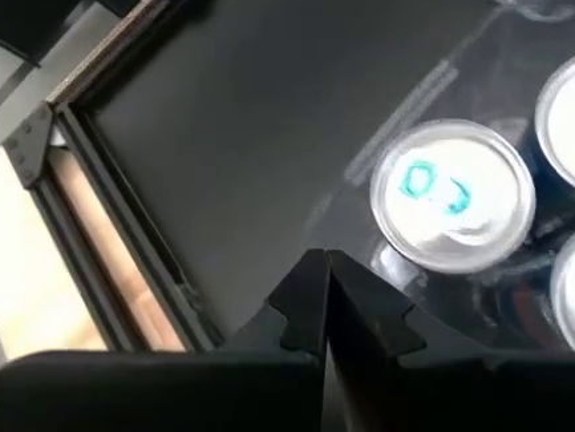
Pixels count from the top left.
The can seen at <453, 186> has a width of 0.053 m.
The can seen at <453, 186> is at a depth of 0.149 m.
